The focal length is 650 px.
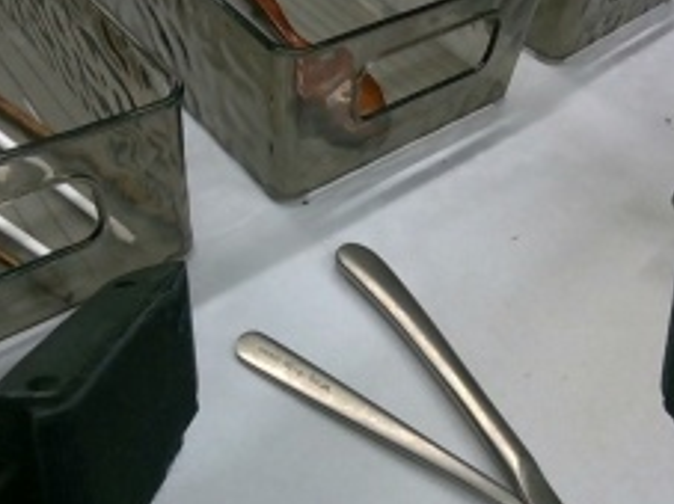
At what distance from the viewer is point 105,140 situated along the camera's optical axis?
0.634ft

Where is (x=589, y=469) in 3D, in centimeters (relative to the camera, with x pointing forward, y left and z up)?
(21.3, -8.6, -7.4)

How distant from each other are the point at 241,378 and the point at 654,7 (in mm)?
375

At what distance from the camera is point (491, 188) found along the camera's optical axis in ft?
0.97

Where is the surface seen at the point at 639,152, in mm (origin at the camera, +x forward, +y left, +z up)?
(323, -157, 52)

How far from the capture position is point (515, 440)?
0.21m

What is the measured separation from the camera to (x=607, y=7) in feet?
1.19

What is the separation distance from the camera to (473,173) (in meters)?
0.30

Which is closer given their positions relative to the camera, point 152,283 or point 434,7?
point 152,283

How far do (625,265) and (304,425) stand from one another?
0.515 feet

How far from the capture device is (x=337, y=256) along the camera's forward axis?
0.847ft

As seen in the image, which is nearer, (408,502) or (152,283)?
(152,283)

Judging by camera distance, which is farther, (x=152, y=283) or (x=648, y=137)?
(x=648, y=137)

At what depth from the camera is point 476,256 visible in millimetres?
269

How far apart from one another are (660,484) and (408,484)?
8.7 cm

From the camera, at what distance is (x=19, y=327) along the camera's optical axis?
0.733 ft

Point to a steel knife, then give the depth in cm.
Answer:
[449, 354], 23.3 cm

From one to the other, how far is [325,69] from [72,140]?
9.1cm
